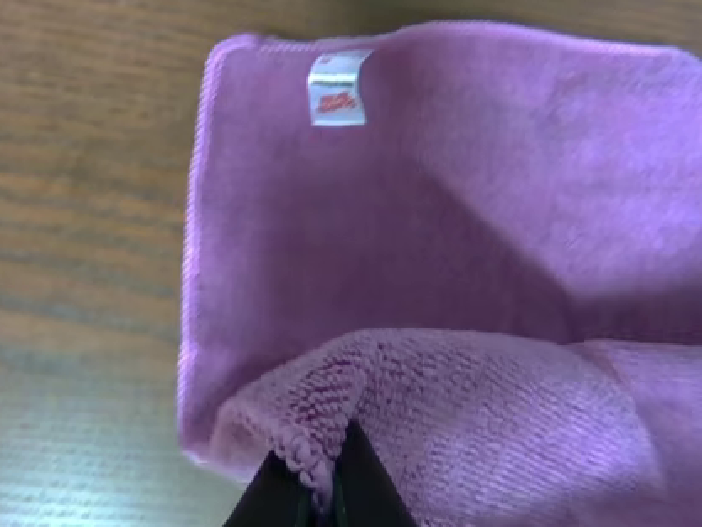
front-most of point x=9, y=372, point x=664, y=241: point x=9, y=372
front-most of point x=105, y=108, point x=586, y=138: point x=105, y=108
estimated depth of point x=265, y=189: 20.1 cm
